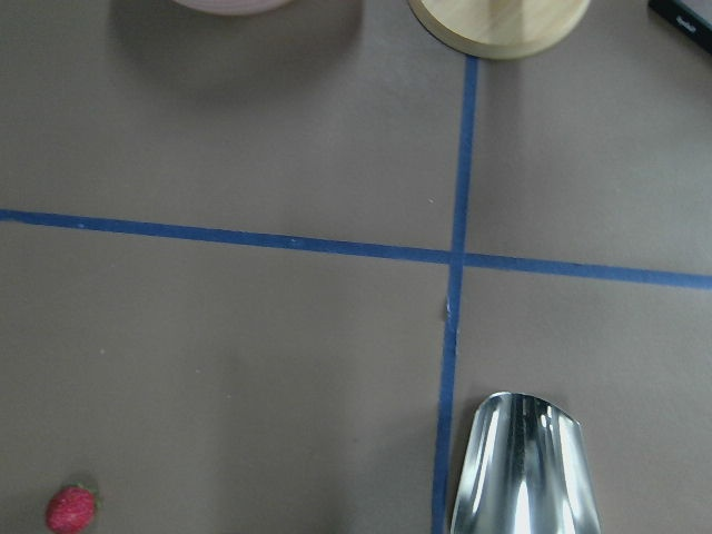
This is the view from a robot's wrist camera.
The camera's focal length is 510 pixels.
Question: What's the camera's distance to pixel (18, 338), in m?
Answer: approximately 0.384 meters

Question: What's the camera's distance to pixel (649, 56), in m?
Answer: approximately 0.392 meters

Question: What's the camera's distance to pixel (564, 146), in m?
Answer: approximately 0.386 meters

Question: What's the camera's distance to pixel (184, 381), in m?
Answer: approximately 0.377 meters

